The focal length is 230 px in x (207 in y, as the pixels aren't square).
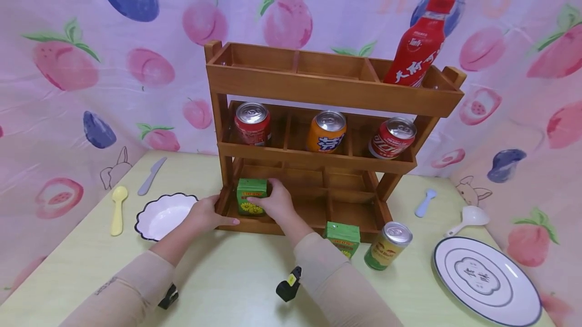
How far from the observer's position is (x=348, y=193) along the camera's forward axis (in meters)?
0.62

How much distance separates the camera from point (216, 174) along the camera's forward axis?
2.384 ft

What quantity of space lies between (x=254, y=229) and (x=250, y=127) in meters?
0.26

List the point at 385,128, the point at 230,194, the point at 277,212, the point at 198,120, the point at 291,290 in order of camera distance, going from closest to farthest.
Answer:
the point at 291,290 < the point at 385,128 < the point at 277,212 < the point at 230,194 < the point at 198,120

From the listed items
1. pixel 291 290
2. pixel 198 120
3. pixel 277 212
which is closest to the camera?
pixel 291 290

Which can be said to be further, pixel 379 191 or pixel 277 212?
pixel 379 191

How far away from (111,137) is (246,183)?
373 mm

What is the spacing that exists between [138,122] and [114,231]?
0.33 metres

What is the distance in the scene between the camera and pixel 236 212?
598 millimetres

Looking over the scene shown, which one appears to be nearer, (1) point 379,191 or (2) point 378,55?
(2) point 378,55

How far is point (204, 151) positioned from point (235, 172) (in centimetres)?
18.9

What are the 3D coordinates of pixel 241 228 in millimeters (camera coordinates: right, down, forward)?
(-112, 161, 528)

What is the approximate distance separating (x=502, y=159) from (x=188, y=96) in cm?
82.9

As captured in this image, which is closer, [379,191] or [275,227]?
[275,227]

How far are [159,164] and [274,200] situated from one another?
17.72 inches

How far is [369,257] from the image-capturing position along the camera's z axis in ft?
1.65

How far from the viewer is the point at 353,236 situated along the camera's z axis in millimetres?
451

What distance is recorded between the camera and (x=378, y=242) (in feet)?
1.52

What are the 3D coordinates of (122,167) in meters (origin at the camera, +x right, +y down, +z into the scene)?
(-0.467, 0.009, 0.653)

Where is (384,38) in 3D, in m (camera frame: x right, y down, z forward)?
(0.205, -0.306, 0.515)

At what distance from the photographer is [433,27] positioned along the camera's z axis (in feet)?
1.04

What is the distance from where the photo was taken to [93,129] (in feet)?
1.73

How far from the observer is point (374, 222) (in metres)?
0.59
